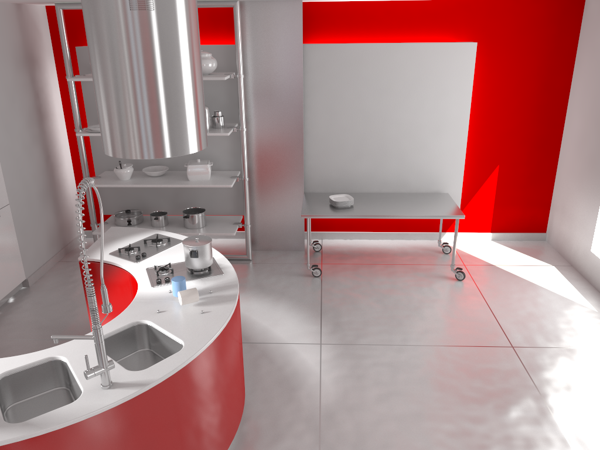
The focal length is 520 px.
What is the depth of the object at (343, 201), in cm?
522.9
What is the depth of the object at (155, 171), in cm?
543.8
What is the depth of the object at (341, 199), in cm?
522.1
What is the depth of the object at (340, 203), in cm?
523.2
